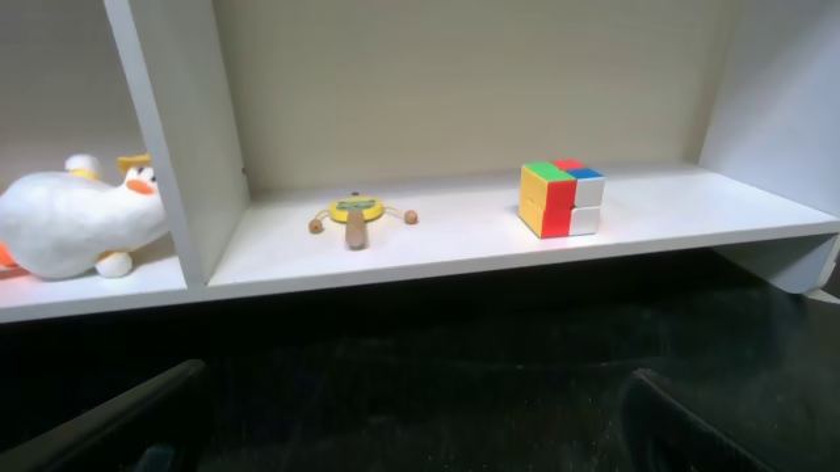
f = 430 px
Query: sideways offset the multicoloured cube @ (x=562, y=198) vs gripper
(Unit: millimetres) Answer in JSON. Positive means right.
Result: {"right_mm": 109}
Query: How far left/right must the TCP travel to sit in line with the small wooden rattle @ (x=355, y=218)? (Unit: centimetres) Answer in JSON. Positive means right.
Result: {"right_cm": -6.1}
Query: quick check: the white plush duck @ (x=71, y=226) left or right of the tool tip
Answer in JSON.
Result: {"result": "left"}
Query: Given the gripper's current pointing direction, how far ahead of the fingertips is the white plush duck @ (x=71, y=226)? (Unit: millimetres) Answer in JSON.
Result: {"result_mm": 191}
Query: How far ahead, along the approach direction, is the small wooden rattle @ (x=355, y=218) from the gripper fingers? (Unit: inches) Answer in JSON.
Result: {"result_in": 10.7}
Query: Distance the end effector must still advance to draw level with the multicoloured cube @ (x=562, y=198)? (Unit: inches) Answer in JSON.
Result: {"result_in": 9.5}
